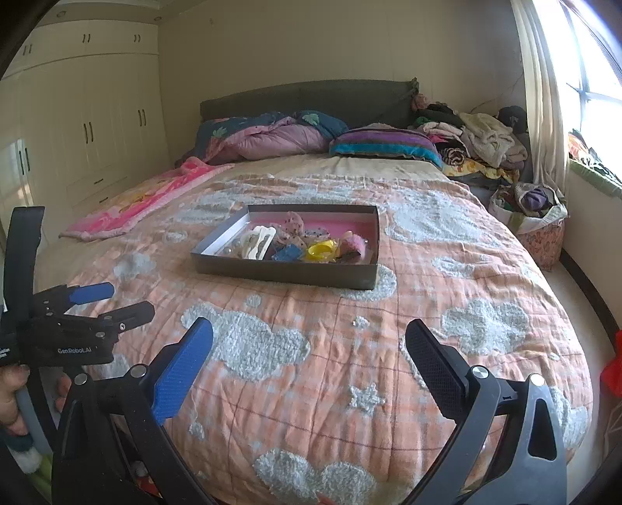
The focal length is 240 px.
estimated 3D distance, pixel [168, 111] to pixel [474, 341]:
340.5 cm
pixel [474, 341] distance from lens:
22.0 cm
pixel [168, 111] range from camera:
221.5 cm
spatial distance pixel [421, 138] to pixel [158, 224]:
132.1 cm
depth of pixel [441, 103]:
158.9 cm
range delta pixel [352, 223] minus pixel [113, 290]:
28.4 cm
depth at pixel [421, 138]:
112.5 cm
sensor-to-pixel [158, 224] distance:
61.0 cm
